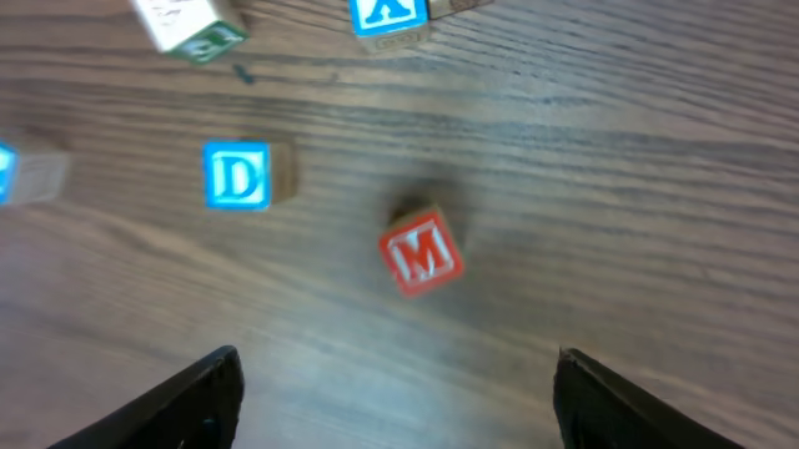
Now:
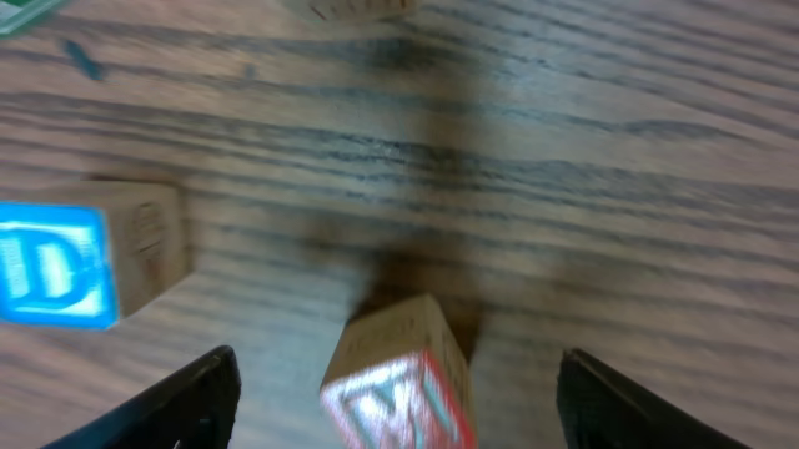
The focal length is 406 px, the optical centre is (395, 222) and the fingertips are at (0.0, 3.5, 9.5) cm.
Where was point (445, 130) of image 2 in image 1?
[441, 105]
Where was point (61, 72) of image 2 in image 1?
[230, 81]
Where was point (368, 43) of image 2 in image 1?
[399, 59]
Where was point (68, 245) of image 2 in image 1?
[248, 164]
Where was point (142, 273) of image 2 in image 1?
[277, 185]
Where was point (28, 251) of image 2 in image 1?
[227, 168]
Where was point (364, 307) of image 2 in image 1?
[396, 214]
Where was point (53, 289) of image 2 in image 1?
[238, 189]
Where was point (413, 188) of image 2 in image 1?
[425, 139]
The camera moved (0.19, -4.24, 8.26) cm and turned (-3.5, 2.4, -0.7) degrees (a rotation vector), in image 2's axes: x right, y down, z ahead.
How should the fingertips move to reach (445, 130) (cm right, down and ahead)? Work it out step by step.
Match in image 1: (441, 105)
Lens distortion: small
With the camera's turn undone = (441, 105) rotated by (3.5, -2.4, 0.7) degrees = (426, 79)
Parallax in y = 79 - 130 = -51 px
Pixels from centre = 79 - 222 = -143 px
Depth = (focal length * move down - pixels from centre * move ahead) / parallax = (406 * (-4.24) - (-143) * 8.26) / (-51) = (-1721.44 - (-1181.18)) / (-51) = -540.26 / (-51) = 10.6 cm
Right of the camera = (x - centre x) * depth / focal length = (445 - 395) * 10.6 / 406 = 1.3 cm
Down from the camera = (y - centre y) * depth / focal length = (130 - 222) * 10.6 / 406 = -2.4 cm
From the fingertips = (right, down, depth) - fingertips = (1.3, -2.4, 10.6) - (0.0, 3.5, 9.5) = (1.3, -5.9, 1.1) cm
If I closed now, would that point be between the fingertips? no
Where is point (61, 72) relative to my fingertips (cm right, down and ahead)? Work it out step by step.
Match in image 1: (230, 81)
Lens distortion: small
With the camera's turn undone = (230, 81) rotated by (3.5, -2.4, 0.7) degrees = (208, 47)
Parallax in x = 208 - 61 = 147 px
Pixels from centre = 208 - 395 = -187 px
Depth = (focal length * move right - pixels from centre * move ahead) / parallax = (406 * 0.19 - (-187) * 8.26) / 147 = (77.14 - (-1544.62)) / 147 = 1621.76 / 147 = 11.0 cm
Right of the camera: about -9.2 cm
Down from the camera: about -4.1 cm
From the fingertips = (right, down, depth) - fingertips = (-9.2, -4.1, 11.0) - (0.0, 3.5, 9.5) = (-9.2, -7.6, 1.5) cm
If I closed now, would that point be between the fingertips? no
